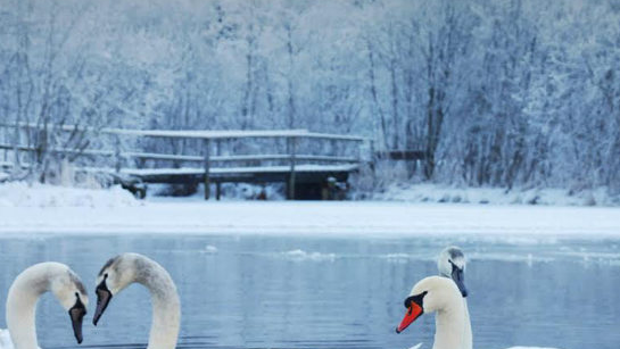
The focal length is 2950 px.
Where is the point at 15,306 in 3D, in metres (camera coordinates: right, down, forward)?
(-1.43, 0.64, 14.27)

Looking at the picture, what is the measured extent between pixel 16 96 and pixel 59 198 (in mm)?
11740

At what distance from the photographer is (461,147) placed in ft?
224

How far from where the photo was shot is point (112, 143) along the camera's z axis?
6733cm

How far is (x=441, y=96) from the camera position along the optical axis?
6923cm

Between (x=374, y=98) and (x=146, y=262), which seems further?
(x=374, y=98)

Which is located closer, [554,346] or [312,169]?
[554,346]

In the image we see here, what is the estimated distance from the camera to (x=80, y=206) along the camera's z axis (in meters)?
50.2

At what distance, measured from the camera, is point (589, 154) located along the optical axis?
60.7 m

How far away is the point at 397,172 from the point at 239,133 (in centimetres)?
380

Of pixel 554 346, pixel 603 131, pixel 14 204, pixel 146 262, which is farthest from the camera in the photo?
pixel 603 131

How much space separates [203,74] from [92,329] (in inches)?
2342

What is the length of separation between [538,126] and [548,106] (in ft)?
2.69

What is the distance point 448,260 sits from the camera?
15.6 meters

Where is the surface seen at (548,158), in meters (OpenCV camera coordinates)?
(5.12, -0.34, 63.20)

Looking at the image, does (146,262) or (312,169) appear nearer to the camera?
(146,262)

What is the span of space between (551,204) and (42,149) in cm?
1041

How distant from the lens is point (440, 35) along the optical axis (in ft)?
225

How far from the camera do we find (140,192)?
62.0m

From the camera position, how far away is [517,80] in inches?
2593

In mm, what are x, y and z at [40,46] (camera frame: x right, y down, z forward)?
(-5466, -2606, 59763)

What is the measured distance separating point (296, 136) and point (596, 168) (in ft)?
38.0

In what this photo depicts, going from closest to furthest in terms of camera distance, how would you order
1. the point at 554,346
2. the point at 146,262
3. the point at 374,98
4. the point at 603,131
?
the point at 146,262 < the point at 554,346 < the point at 603,131 < the point at 374,98
